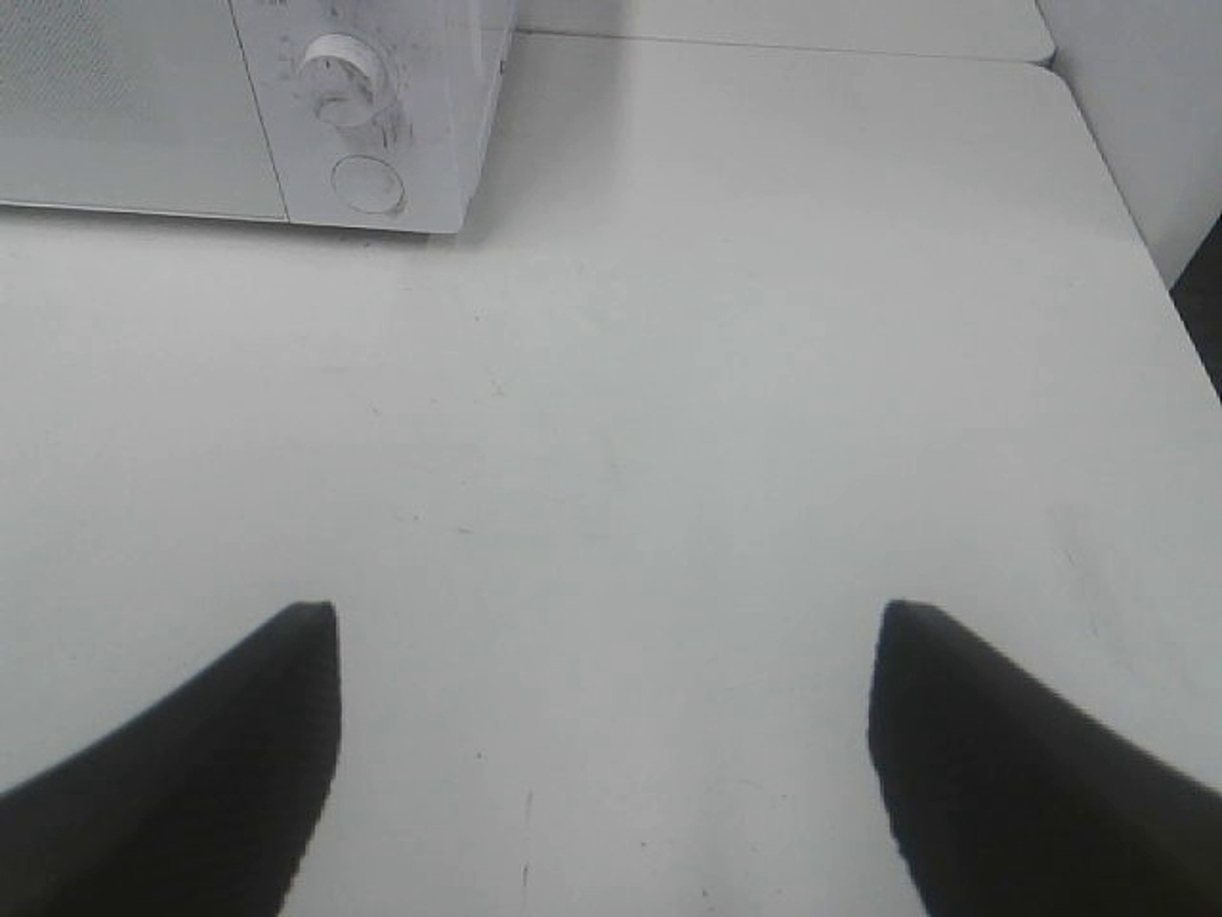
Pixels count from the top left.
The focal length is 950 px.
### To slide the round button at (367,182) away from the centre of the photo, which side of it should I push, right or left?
right

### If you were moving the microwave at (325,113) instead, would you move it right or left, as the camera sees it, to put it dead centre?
right

